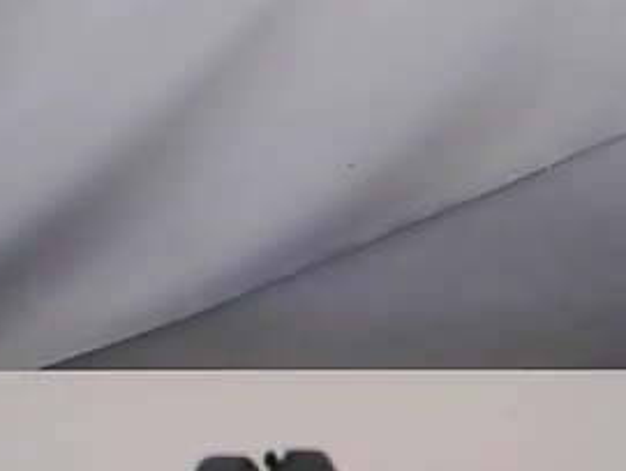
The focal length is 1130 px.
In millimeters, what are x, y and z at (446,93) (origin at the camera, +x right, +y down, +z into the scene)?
(99, -105, 852)

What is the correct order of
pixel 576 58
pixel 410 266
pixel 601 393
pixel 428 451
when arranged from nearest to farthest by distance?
1. pixel 428 451
2. pixel 601 393
3. pixel 576 58
4. pixel 410 266

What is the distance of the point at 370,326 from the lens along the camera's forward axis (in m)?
0.97

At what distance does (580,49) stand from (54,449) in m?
0.48

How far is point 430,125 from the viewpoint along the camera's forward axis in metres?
0.86

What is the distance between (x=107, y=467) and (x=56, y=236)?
12.58 inches

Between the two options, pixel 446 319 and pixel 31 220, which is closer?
pixel 31 220

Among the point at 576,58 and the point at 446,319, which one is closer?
the point at 576,58

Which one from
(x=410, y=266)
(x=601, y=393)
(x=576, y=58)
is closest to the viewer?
(x=601, y=393)

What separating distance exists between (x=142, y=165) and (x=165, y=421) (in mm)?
269

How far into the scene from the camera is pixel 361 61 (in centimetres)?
83.6

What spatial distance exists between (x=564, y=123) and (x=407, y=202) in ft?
0.43

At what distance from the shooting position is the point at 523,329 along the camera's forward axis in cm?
98.6

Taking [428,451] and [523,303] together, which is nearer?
[428,451]

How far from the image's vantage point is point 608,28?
831 mm

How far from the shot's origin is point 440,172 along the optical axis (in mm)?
886

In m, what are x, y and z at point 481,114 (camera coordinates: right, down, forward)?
(0.126, -0.090, 0.863)

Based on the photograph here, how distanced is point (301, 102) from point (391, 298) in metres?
0.20

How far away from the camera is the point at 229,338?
0.96 m

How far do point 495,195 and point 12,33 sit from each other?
38.6 cm

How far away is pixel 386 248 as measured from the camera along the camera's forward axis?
0.93 meters

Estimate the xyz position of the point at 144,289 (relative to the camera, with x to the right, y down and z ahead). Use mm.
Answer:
(-137, 44, 915)

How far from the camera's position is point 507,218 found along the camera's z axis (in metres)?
0.92
